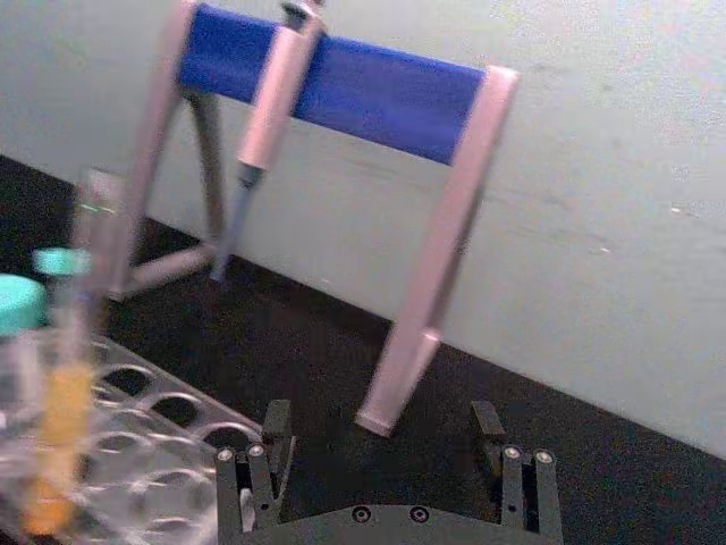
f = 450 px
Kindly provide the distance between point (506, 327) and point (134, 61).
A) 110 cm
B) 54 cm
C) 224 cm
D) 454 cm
B
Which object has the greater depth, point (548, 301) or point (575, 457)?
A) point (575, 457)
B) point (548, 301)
B
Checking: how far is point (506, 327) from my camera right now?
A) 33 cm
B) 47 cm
B
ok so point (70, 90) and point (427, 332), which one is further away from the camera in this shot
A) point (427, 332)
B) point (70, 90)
B
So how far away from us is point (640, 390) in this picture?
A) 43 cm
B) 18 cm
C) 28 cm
A
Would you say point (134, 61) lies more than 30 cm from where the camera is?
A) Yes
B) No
A
